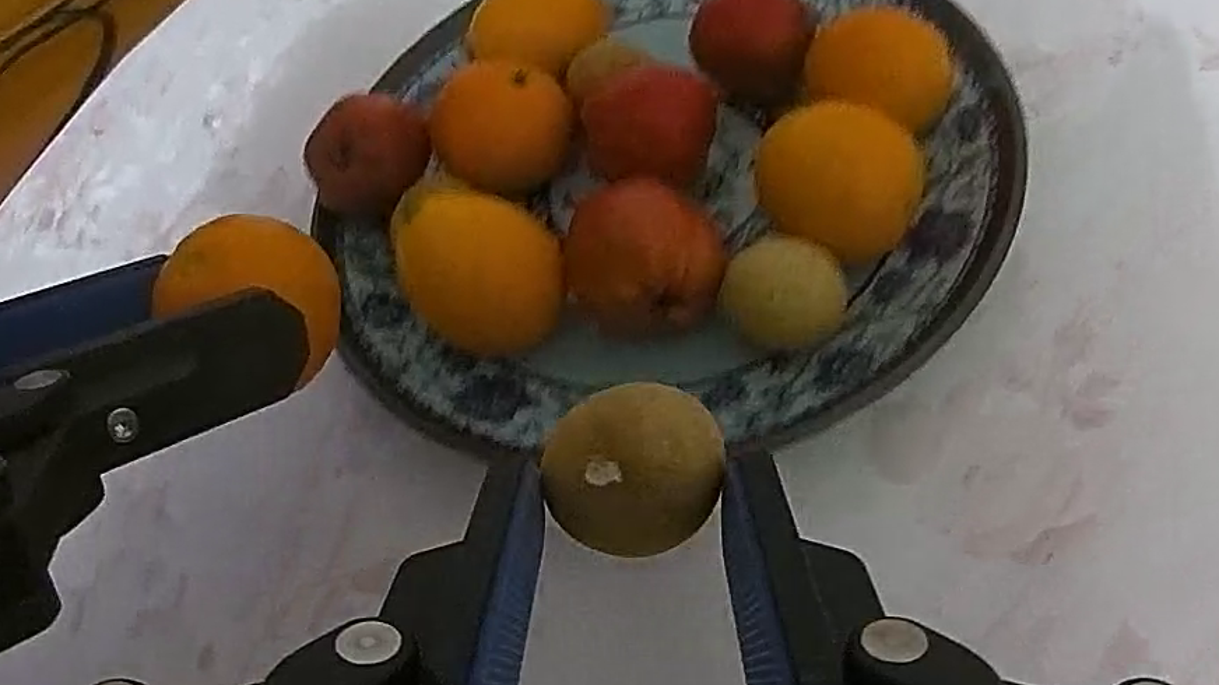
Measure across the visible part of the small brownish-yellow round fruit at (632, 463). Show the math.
Actual size ≈ 2.5 cm
Opposite edges: (620, 386), (648, 557)
Size in the image = √((648 − 620)² + (557 − 386)²) = 173 px
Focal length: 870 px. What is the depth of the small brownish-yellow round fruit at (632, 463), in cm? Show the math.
Depth = focal length × actual size / size in the image = 870 × 2.5 / 173 = 12.6 cm
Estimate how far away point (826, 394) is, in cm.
15.8
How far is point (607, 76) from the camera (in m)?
0.209
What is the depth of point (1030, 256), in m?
0.181
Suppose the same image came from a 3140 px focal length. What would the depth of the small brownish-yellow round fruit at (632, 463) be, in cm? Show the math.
Depth = focal length × actual size / size in the image = 3140 × 2.5 / 173 = 45.4 cm
